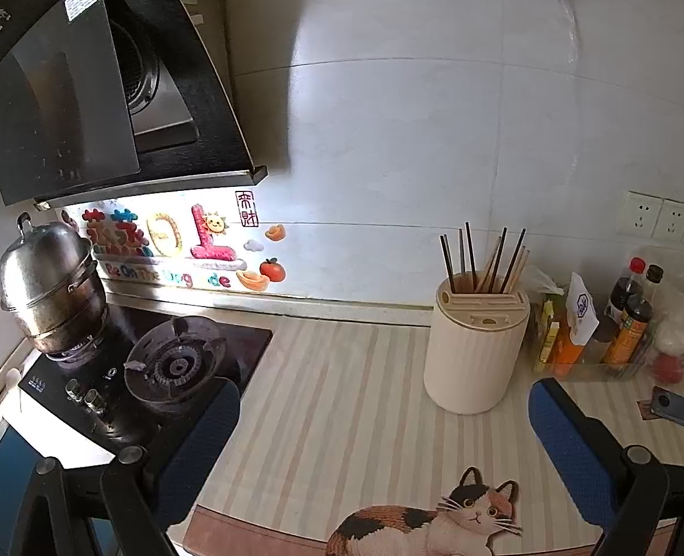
Is the camera more than 100 cm away from the wall sticker at pixel (173, 255)? Reply YES or NO.
NO
